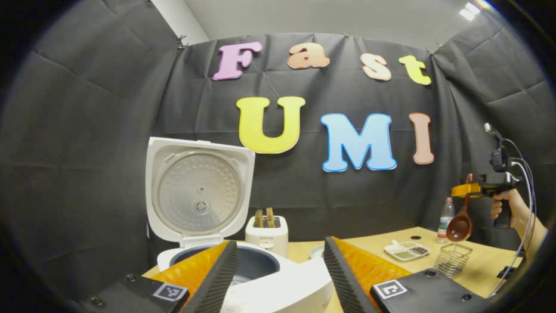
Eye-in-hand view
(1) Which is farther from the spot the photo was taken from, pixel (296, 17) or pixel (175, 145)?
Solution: Pixel (296, 17).
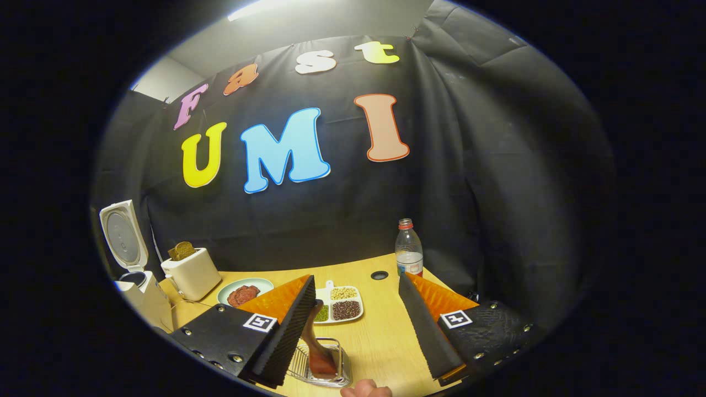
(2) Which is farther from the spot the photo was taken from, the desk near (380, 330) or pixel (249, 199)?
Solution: Pixel (249, 199).
